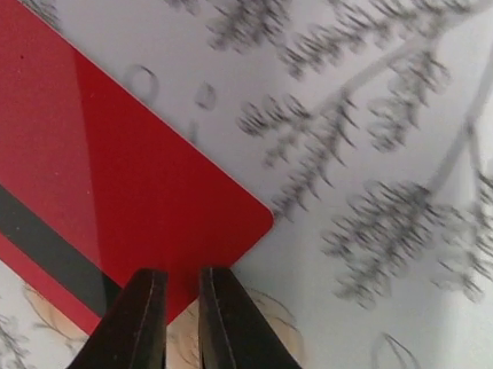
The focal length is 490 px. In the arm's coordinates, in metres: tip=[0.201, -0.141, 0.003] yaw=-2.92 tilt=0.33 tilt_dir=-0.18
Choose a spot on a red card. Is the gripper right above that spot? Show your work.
Red card: pixel (40, 155)
Where the gripper would land: (190, 292)
Error right in the image ≈ -0.030 m
Error up in the image ≈ 0.025 m
Image right, in the arm's axes = (cos(yaw), sin(yaw)) = (cos(-2.92), sin(-2.92)) = (-0.976, -0.220)
Image up, in the arm's axes = (-sin(yaw), cos(yaw)) = (0.220, -0.976)
Move = error right × image right + error up × image up = -0.030 × (-0.976, -0.220) + 0.025 × (0.220, -0.976) = (0.035, -0.018) m
Goal = tip + move = (0.201, -0.141) + (0.035, -0.018) = (0.236, -0.159) m
Length of the move = √(0.035² + (-0.018)²) = 0.039 m
Lined up (within 0.02 m)? 0.039 ≥ 0.02, so no
